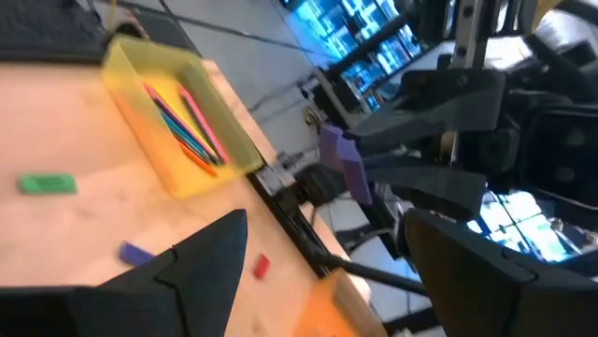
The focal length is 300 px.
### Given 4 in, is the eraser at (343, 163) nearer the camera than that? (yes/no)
no

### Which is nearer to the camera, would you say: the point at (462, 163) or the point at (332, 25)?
the point at (462, 163)

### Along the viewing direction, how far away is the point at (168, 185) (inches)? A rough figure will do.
18 in

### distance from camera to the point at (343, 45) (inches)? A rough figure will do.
193 in

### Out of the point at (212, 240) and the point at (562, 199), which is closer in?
the point at (212, 240)

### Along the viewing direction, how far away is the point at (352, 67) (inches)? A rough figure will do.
41 in

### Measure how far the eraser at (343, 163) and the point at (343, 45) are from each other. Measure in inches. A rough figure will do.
206 in

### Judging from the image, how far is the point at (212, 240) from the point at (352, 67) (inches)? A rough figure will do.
41 in

